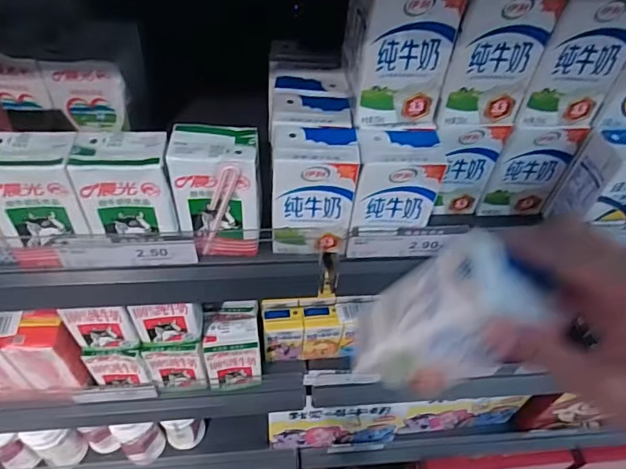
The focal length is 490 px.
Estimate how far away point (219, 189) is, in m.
0.372
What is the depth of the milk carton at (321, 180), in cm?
40.6
